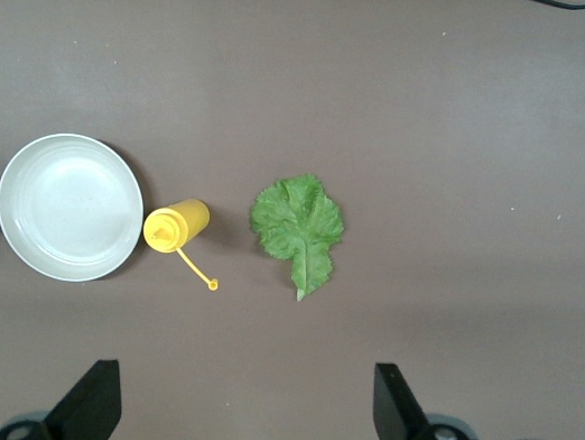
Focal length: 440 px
Viewing this image upside down (turned, not mirrored), which side of the green lettuce leaf is the yellow squeeze bottle seen at [173, 225] on, right or left?
Answer:
Right
If air were blown at the yellow squeeze bottle seen at [173, 225] from the outside inward toward the photo's middle, which way would the yellow squeeze bottle seen at [173, 225] be pushed, right or left?
Answer:
Right
